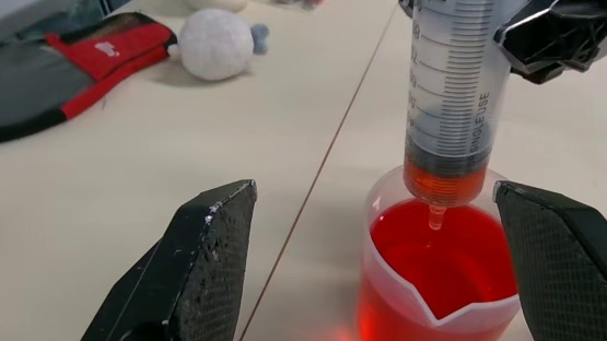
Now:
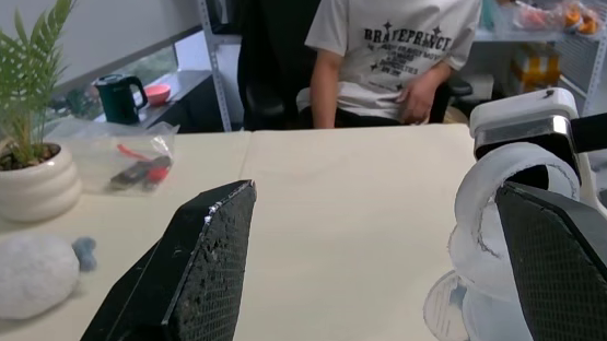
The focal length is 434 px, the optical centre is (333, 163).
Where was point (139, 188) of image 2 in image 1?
[300, 5]
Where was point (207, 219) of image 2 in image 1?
on the gripper
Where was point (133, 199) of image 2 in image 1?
[295, 13]
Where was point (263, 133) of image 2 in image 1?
out of view
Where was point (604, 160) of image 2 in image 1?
out of view
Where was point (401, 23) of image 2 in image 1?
out of view
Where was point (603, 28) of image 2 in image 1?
out of view
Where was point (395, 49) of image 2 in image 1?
out of view
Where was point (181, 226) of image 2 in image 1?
on the gripper
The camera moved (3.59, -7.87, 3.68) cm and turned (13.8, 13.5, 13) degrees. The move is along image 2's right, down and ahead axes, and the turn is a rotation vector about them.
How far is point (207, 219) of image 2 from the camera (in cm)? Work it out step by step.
Same point in image 1: it moves with the camera, so can't triangulate
Estimated depth ≈ 7.5 cm
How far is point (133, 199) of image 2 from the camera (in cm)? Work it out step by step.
Same point in image 1: (295, 13)
Lens distortion: small
Without the rotation = (295, 13) rotated by (-13.8, -13.5, -13) degrees = (171, 141)
Disparity in y = 141 - 199 = -58 px
Pixels from centre = 141 - 163 = -22 px
Depth = (focal length * move down - pixels from centre * move ahead) / disparity = (434 * (-7.87) - (-22) * 3.68) / (-58) = (-3415.58 - (-80.96)) / (-58) = -3334.62 / (-58) = 57.5 cm
